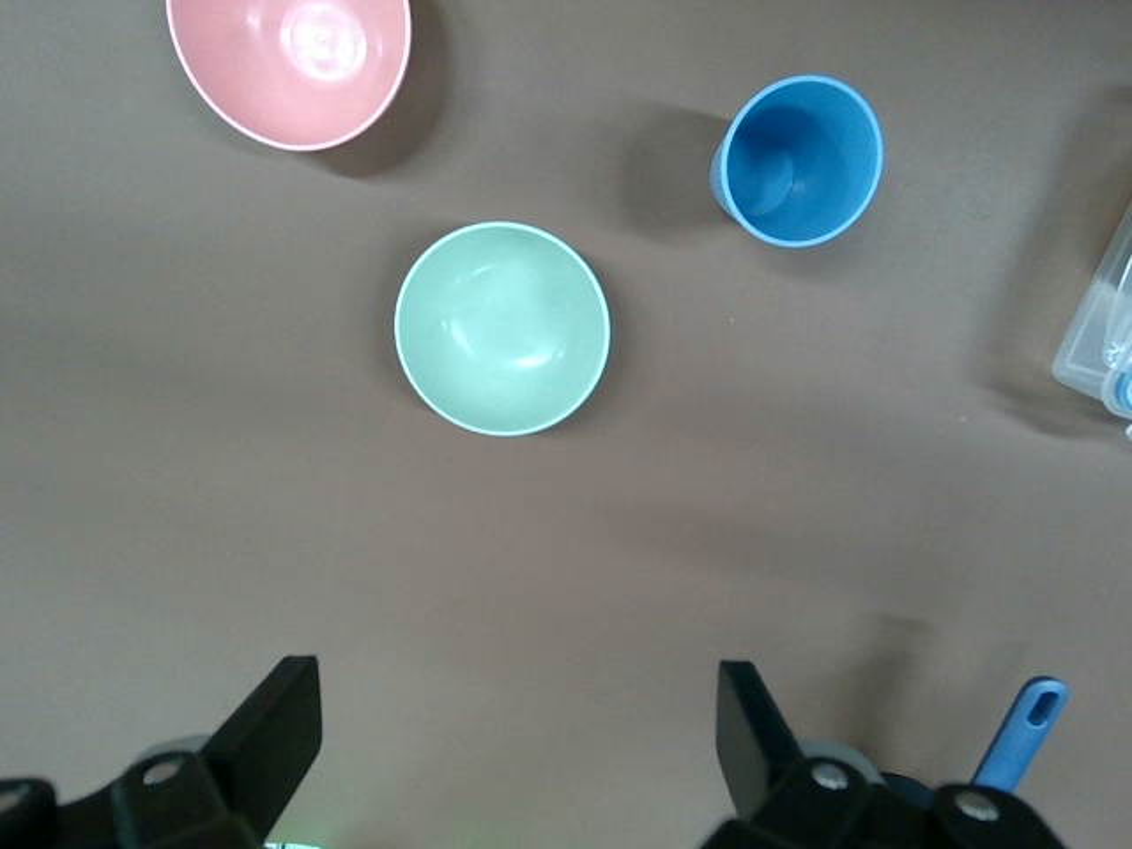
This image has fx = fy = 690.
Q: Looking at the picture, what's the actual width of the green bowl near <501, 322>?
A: 5.3in
